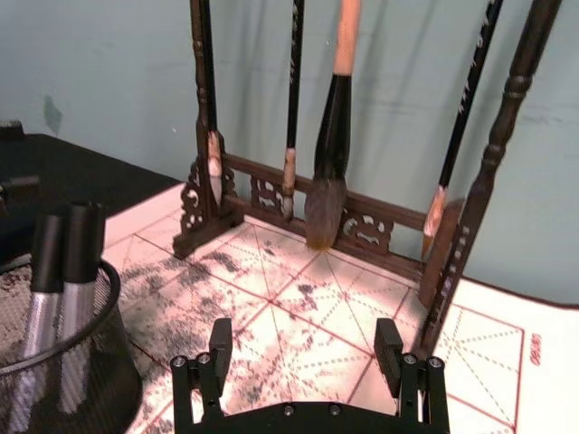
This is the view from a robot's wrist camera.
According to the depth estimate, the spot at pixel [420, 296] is 0.283 m from the camera.
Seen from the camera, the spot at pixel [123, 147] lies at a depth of 0.601 m.
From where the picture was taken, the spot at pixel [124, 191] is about 0.507 m away.
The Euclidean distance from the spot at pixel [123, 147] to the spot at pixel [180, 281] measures 0.354 m.
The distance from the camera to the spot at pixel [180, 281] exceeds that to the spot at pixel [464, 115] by 0.141 m.
